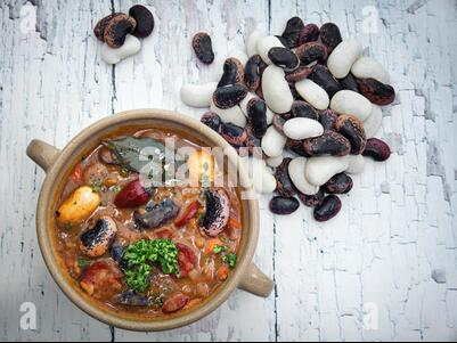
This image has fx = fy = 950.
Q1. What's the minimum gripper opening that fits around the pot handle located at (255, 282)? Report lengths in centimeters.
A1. 1.7

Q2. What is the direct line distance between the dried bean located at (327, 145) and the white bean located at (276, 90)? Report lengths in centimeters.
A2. 4.2

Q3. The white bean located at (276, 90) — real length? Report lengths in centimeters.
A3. 2.7

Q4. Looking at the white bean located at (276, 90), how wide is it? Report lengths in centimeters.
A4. 1.5

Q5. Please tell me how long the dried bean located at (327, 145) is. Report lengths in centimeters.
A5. 2.5

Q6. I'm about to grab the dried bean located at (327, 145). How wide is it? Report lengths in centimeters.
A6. 1.3

